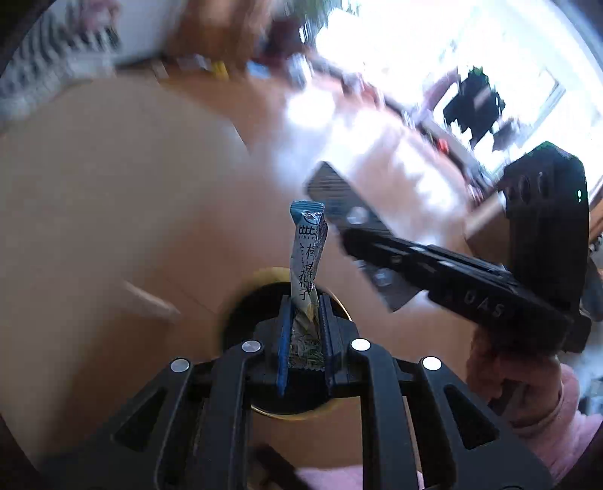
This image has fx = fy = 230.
Please report the distance between the lens and the spot at pixel column 231, row 199. I need it in feet.
2.6
From the camera's point of view, is the blister pack seen at column 338, row 196 more than 1.2 ft away?
No
I need the actual distance from the spot at pixel column 388, row 96 to the blister pack seen at column 338, row 196, not the on-screen one. I need it in feet.
9.9
What's the camera depth reading for the spot at pixel column 342, row 77? I need it in feet.
7.3
At what distance from the camera does the spot at pixel column 365, row 368 appear? I need it in feet.
0.2
What's the camera depth reading for the spot at pixel column 408, row 91? I need it in feet.
7.0
